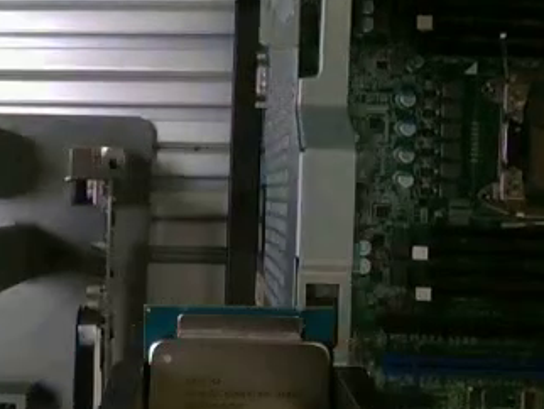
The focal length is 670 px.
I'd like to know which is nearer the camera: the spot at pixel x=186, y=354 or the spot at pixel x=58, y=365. the spot at pixel x=186, y=354
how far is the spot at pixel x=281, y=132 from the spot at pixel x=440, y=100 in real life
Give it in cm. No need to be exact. 14 cm
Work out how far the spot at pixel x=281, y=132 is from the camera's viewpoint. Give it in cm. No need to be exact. 25 cm
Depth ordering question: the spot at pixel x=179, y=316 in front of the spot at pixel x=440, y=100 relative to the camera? yes
